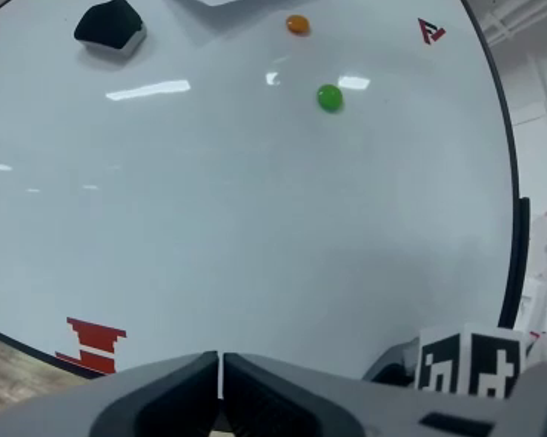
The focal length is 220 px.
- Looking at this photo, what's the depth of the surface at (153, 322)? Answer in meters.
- Around 0.24 m.
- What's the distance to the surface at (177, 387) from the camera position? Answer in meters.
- Around 0.06 m.
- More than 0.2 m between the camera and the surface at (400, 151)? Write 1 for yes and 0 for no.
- 1
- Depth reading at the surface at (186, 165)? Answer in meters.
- Around 0.25 m.
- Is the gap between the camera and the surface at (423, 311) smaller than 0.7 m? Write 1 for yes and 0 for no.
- 1
